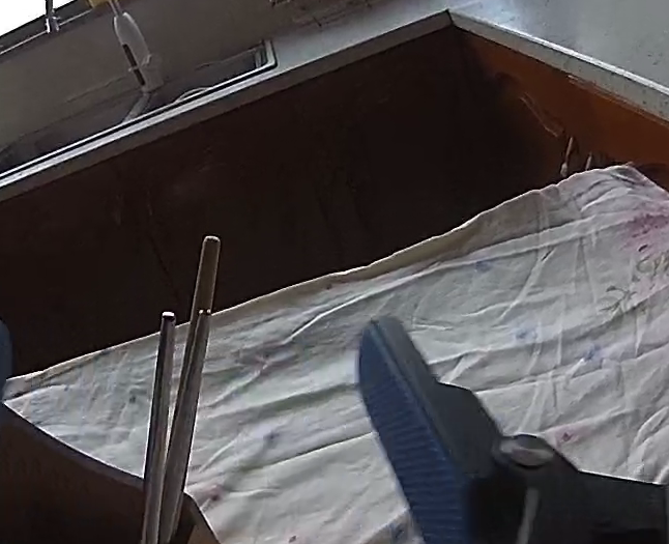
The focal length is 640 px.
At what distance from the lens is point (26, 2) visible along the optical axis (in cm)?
166.4

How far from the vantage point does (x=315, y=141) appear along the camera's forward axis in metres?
1.190

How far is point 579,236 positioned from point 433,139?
77.5 cm

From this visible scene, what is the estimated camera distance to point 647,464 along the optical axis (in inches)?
11.55

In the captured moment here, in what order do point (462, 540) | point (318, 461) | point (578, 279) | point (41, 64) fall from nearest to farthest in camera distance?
point (462, 540), point (318, 461), point (578, 279), point (41, 64)

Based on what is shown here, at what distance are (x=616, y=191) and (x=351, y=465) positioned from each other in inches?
11.75

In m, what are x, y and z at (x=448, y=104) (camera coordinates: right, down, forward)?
(0.226, -0.307, 1.177)

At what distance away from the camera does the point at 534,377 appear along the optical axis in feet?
1.245

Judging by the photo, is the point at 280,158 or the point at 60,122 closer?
the point at 280,158

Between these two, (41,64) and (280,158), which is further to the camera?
(41,64)

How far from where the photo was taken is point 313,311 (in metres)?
0.507

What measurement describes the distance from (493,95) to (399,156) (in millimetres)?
225

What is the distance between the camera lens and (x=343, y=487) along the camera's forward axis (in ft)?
1.180

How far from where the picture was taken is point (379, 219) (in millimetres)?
1279

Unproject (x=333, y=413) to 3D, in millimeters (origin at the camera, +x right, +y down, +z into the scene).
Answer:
(2, 93, 416)

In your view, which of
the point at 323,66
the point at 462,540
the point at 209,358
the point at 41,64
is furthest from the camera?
the point at 41,64

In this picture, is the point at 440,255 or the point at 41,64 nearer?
the point at 440,255

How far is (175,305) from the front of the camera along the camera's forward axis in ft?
4.353

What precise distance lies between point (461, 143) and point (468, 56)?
17.1 centimetres

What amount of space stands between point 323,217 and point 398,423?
117.0cm

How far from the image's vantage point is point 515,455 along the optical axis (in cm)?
8.5

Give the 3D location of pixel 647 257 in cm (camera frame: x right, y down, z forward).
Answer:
(22.7, -0.1, 42.1)

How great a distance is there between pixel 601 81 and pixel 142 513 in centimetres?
63.0
